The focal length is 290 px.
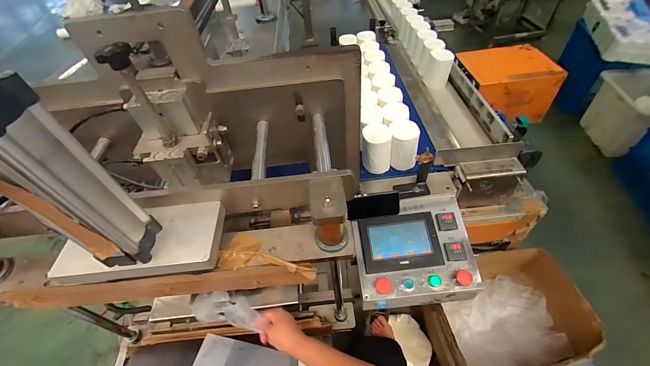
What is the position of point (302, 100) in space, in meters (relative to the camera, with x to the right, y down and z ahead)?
(-0.044, -0.161, 0.563)

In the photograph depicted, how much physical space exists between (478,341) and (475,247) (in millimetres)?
421

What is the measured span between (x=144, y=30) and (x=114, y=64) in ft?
0.276

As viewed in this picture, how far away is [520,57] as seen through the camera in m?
1.138

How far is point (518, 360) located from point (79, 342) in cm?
203.9

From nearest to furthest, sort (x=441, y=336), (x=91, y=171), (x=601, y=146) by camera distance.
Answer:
(x=91, y=171), (x=441, y=336), (x=601, y=146)

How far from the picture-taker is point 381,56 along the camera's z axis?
3.779 feet

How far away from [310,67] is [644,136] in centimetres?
214.3

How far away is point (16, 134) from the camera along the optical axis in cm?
24.3

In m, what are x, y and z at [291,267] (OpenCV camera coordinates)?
(-0.051, 0.127, 0.430)

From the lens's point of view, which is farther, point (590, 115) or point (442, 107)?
point (590, 115)

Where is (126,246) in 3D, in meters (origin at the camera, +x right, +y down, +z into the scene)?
(-0.247, 0.079, 0.356)

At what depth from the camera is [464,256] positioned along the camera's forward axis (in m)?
0.745

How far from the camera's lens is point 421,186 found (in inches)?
33.11

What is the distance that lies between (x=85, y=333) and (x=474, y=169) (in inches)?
76.54

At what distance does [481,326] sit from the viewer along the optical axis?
1.211m

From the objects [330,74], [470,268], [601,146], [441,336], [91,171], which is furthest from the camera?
[601,146]

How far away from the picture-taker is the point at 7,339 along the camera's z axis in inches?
59.83

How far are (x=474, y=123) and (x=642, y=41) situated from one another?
70.44 inches

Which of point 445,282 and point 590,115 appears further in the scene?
point 590,115

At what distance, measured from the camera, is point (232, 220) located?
0.754 meters

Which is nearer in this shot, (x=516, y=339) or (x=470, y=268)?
(x=470, y=268)

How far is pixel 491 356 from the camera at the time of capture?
1171 millimetres
